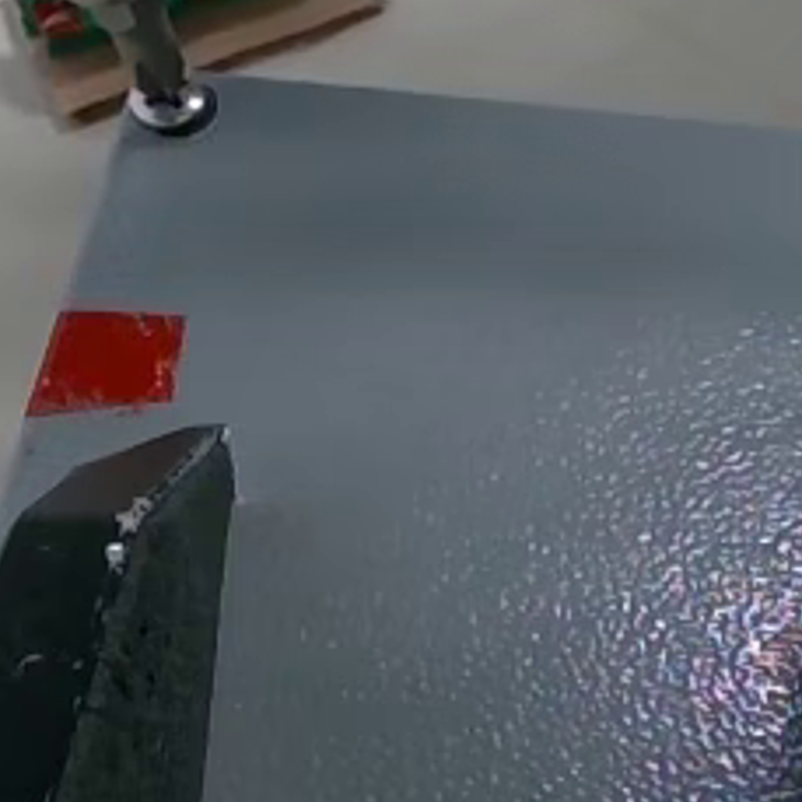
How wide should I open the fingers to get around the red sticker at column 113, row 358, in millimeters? Close to 11 millimeters.
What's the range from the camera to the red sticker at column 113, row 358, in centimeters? The depth is 11.1 centimeters.
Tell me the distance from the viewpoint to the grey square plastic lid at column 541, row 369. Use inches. It's roughly 4.3 inches from the lens.
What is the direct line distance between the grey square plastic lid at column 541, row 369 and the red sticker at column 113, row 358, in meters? Close to 0.034 meters.
